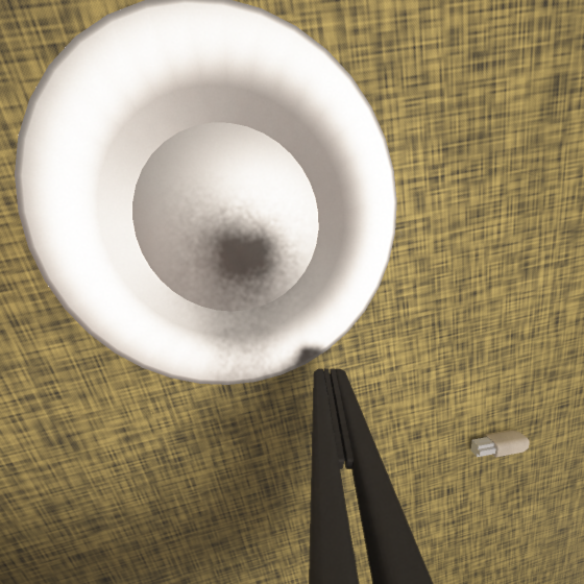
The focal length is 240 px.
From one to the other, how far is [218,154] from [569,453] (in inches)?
16.11

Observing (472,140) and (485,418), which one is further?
(485,418)

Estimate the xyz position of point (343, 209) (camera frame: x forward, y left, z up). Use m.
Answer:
(0.147, -0.032, 0.051)

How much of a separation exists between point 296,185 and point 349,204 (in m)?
0.034

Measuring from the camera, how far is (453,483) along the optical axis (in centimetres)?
22.7

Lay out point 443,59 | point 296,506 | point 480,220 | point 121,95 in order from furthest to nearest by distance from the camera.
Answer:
point 296,506 → point 480,220 → point 443,59 → point 121,95

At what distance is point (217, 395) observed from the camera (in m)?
0.175

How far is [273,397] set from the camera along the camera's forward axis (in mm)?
182

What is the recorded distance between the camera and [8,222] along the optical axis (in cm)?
13.5

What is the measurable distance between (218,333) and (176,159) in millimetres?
105

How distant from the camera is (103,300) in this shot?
135mm

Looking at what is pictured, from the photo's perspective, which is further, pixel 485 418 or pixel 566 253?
pixel 485 418

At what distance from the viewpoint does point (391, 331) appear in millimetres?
182

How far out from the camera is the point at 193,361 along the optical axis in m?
0.147

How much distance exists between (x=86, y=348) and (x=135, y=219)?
3.59 inches

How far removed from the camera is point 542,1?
0.144 metres

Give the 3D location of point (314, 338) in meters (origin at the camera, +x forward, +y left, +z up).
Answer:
(0.154, -0.014, -0.030)
